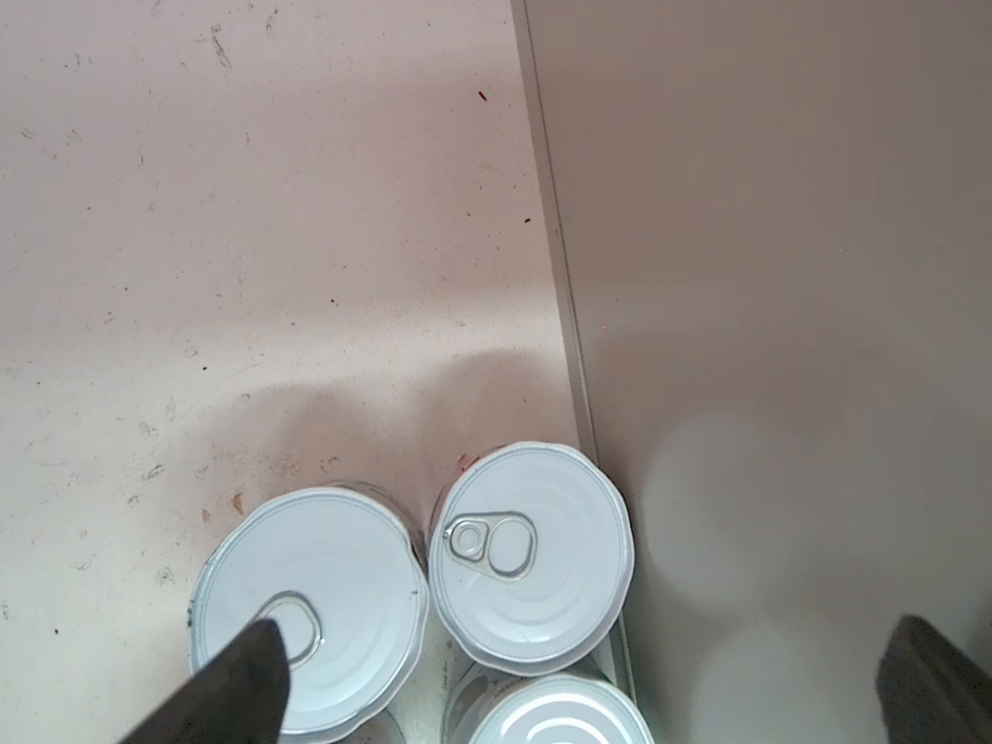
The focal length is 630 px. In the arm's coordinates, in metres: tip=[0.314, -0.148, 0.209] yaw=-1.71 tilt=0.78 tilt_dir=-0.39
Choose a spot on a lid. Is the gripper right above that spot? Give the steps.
Lid: at (534, 533)
Where the gripper would land: (481, 572)
Offset right in the picture: about 0.018 m
Offset up in the picture: about 0.013 m
Picture right, in the arm's axes = (cos(yaw), sin(yaw)) = (cos(-1.71), sin(-1.71)) = (-0.139, -0.990)
Picture up, in the arm's axes = (-sin(yaw), cos(yaw)) = (0.990, -0.139)
Move = offset right * picture right + offset up * picture up = 0.018 * (-0.139, -0.990) + 0.013 * (0.990, -0.139) = (0.010, -0.020) m
New position = tip + move = (0.314, -0.148) + (0.010, -0.020) = (0.324, -0.168) m
Length of the move = sqrt(0.010^2 + (-0.020)^2) = 0.022 m
Lined up (within 0.02 m)? 0.022 >= 0.02, so no
